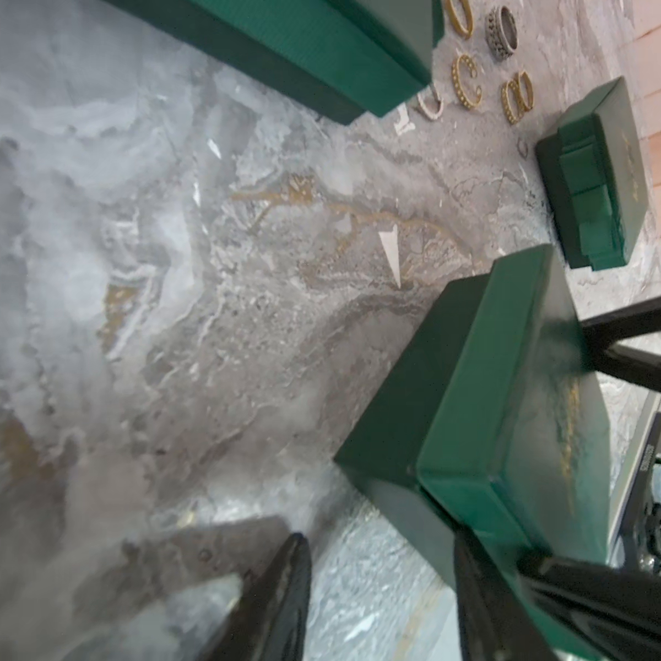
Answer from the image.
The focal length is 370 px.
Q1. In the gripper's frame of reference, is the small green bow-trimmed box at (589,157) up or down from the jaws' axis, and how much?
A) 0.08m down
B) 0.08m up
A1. B) 0.08m up

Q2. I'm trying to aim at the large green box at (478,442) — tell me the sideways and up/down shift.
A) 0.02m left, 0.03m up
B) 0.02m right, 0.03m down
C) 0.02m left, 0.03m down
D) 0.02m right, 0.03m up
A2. D) 0.02m right, 0.03m up

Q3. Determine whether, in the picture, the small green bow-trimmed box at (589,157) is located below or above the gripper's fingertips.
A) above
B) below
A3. A) above

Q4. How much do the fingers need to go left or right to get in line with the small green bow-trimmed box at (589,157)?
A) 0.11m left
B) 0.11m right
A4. B) 0.11m right

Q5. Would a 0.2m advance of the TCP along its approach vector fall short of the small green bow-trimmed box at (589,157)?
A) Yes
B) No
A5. B) No

